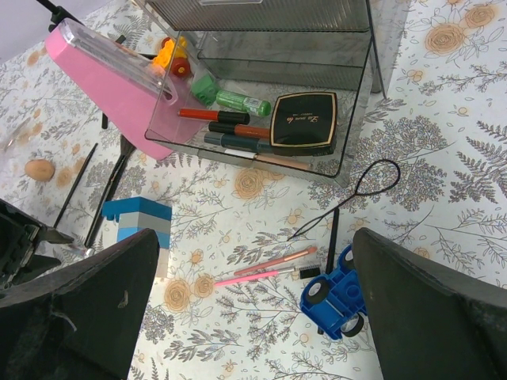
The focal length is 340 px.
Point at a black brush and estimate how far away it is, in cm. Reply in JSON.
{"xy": [109, 188], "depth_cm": 52.9}
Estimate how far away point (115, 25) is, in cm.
66.0
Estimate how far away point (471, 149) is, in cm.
34.2
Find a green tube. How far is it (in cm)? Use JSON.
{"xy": [233, 100], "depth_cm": 39.5}
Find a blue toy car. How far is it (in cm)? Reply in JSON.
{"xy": [331, 300], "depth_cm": 32.3}
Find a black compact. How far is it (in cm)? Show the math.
Pixel: (306, 110)
Edges: (272, 123), (336, 123)
Apparent size = 336 - 272 = 64 px
Real size ≈ 6.4 cm
Distance from the camera = focal length × real size / apparent size = 340 × 6.4 / 64 = 34.0 cm
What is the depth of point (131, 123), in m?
0.437
